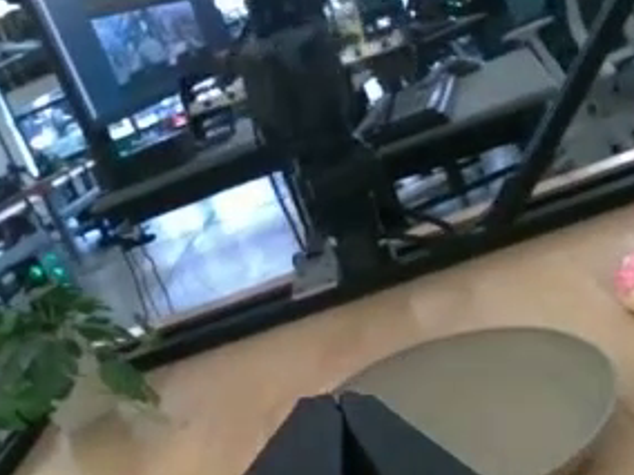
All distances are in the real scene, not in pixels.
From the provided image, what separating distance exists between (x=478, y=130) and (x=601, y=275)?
1.640 feet

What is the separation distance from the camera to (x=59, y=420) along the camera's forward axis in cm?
65.6

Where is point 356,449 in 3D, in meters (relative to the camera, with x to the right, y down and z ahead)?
(0.005, 0.025, 0.085)

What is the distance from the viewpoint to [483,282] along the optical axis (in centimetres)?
65.9

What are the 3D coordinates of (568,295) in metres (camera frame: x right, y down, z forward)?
(0.194, 0.046, 0.576)

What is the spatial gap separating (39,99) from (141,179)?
3283mm

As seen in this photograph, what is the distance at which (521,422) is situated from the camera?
43.1 cm

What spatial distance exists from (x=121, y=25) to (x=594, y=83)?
847 mm

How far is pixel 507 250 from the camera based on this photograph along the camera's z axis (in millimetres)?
708

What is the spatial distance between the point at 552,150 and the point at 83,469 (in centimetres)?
51.7

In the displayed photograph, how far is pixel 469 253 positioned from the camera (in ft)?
2.39

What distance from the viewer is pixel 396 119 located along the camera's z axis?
3.634 feet

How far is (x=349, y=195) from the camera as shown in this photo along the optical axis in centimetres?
72.4

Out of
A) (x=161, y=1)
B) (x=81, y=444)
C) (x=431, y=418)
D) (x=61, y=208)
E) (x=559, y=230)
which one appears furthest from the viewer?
(x=61, y=208)

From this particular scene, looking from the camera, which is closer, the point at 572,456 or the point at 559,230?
the point at 572,456

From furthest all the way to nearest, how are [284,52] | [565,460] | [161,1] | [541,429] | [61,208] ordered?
1. [61,208]
2. [161,1]
3. [284,52]
4. [541,429]
5. [565,460]

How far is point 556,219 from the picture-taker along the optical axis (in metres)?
0.72

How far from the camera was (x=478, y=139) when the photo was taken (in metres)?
1.06

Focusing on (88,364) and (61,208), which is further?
(61,208)

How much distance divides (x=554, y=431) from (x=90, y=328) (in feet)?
1.42

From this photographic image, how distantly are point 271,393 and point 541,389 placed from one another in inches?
8.97

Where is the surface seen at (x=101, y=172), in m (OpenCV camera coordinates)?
(-0.353, -0.104, 1.165)

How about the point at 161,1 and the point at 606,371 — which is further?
the point at 161,1
